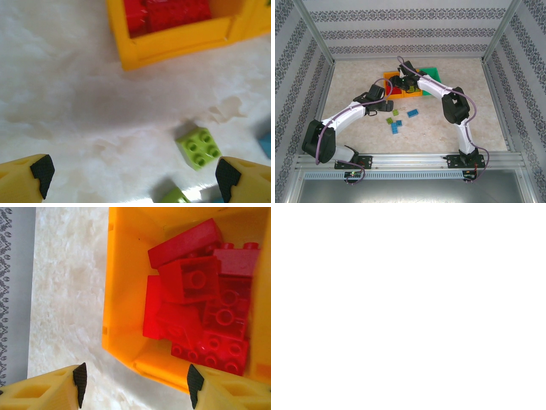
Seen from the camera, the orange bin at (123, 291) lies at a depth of 155 mm.
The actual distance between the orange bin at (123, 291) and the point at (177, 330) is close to 60 mm.
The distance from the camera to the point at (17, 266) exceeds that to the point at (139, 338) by 295 mm.
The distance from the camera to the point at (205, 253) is 142 mm.
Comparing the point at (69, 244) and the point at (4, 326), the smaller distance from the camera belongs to the point at (69, 244).
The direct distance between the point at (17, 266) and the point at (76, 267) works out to 278 mm.
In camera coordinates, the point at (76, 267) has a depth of 315 mm.
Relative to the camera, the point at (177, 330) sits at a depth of 150 mm.
